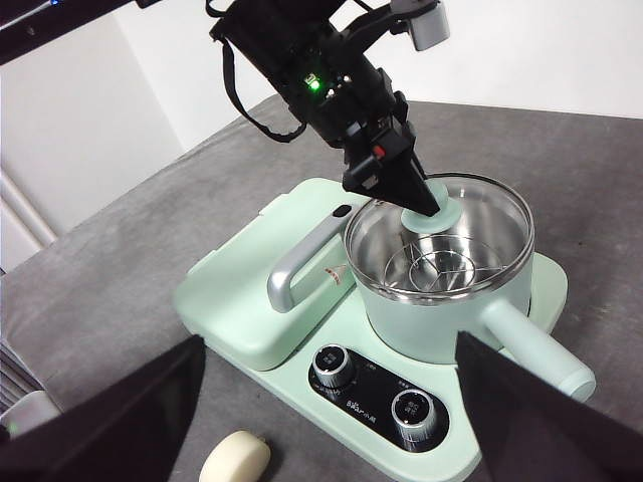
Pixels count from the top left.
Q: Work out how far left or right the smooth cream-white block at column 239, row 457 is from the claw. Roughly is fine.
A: left by 0.08 meters
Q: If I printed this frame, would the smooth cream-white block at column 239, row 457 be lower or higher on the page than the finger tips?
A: lower
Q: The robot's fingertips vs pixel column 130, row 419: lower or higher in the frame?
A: higher
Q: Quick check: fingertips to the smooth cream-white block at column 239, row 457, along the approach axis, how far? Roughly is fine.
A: 0.19 meters
